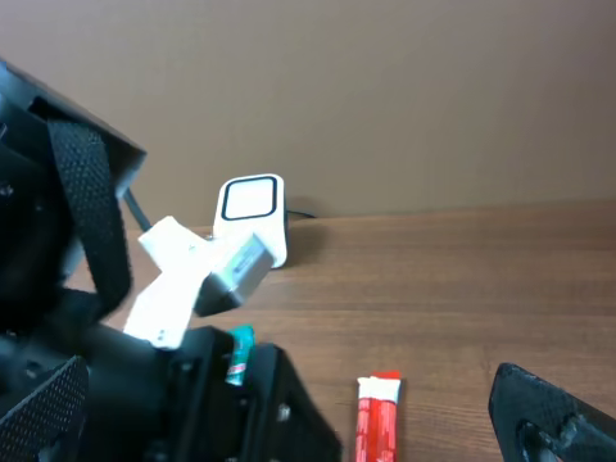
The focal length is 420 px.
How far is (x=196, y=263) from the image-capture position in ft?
0.638

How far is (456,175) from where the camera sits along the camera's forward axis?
58.4cm

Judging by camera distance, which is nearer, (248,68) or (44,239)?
(44,239)

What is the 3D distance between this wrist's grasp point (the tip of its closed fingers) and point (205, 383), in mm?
60

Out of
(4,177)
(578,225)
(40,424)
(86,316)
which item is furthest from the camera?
(578,225)

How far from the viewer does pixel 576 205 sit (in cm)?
56.2

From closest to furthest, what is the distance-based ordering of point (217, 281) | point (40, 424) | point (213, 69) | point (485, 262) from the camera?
1. point (40, 424)
2. point (217, 281)
3. point (485, 262)
4. point (213, 69)

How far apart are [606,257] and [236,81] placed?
48.9 cm

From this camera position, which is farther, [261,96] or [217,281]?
[261,96]

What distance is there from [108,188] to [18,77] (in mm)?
36

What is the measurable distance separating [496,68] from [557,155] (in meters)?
0.144

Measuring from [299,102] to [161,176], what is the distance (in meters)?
0.254

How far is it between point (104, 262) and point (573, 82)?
1.888 feet

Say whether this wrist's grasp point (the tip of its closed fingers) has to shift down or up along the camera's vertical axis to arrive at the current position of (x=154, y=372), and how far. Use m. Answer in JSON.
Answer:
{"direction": "down", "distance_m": 0.019}

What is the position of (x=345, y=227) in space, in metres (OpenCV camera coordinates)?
(0.053, -0.005, 0.601)

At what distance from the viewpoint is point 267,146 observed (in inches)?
23.81

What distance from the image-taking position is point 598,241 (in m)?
0.478

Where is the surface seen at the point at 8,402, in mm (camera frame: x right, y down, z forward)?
(-52, 30, 69)

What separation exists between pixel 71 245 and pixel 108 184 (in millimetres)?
26

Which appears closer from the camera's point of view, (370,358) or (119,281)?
(119,281)

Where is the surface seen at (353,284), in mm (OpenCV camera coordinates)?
(50, 59, 468)

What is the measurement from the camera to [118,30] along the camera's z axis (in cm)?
55.8

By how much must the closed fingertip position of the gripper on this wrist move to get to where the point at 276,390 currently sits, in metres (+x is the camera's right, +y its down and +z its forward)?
(-0.008, 0.028, 0.067)

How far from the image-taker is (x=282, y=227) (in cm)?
50.4

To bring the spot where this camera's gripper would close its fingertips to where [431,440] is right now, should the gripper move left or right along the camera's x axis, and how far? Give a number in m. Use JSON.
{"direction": "right", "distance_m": 0.087}

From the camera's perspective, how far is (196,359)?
0.151 m

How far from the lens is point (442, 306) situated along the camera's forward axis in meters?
0.411
